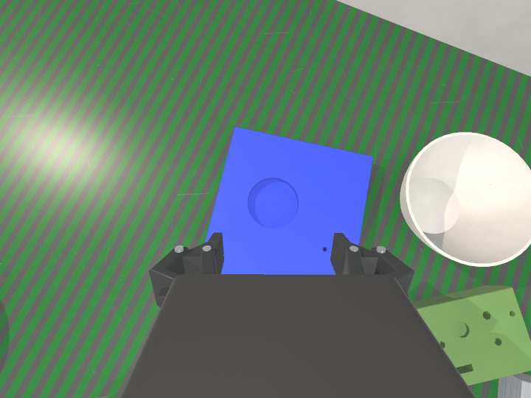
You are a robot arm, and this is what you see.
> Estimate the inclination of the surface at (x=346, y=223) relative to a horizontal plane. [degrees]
0
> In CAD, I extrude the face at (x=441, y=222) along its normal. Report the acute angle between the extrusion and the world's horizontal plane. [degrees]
90
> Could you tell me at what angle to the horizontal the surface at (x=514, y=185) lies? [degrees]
70
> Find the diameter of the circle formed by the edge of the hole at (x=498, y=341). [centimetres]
0.6
